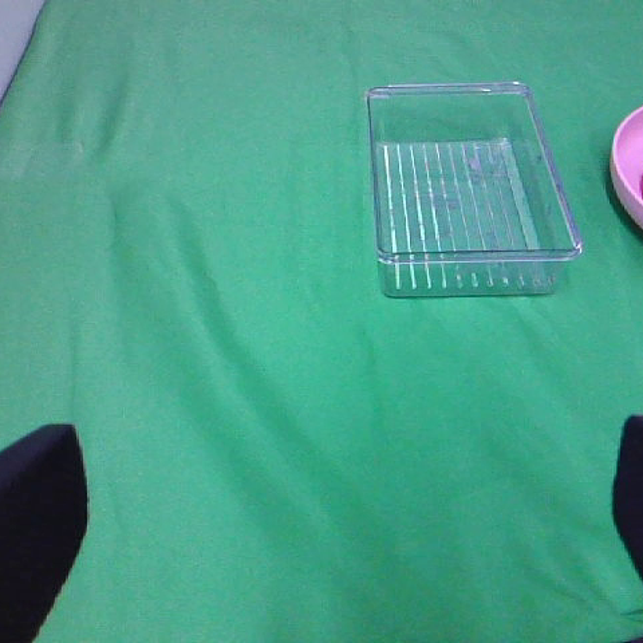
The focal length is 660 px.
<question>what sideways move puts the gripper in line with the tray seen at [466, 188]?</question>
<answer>0.101 meters to the right</answer>
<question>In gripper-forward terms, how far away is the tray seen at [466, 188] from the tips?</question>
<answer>~0.428 meters</answer>
